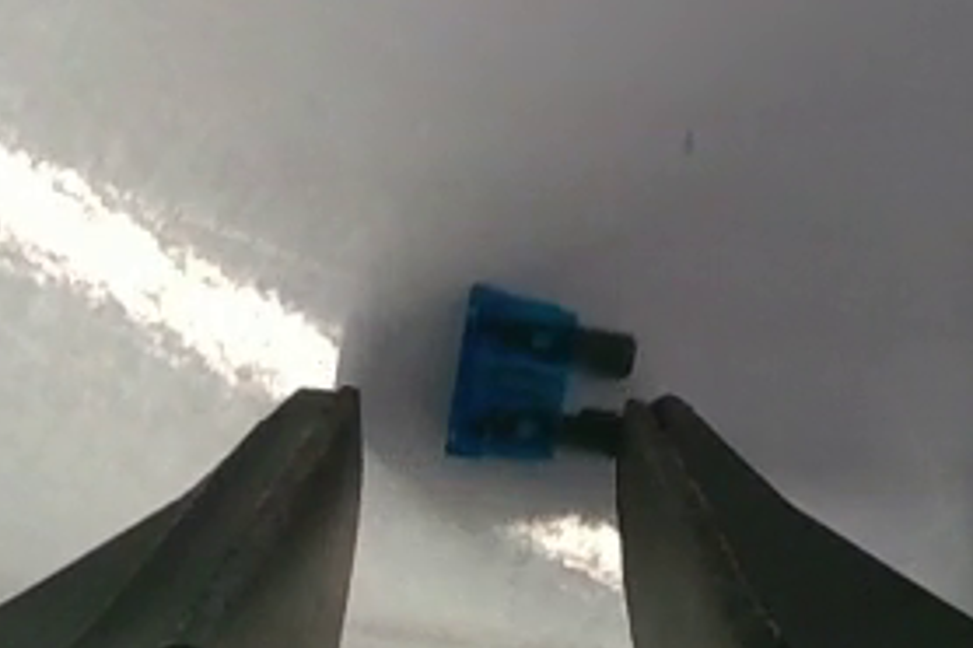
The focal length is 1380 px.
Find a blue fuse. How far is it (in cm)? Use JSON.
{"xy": [523, 352], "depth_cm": 15.2}
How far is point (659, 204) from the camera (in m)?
0.147
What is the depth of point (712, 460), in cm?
11.9
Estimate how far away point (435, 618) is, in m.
0.164
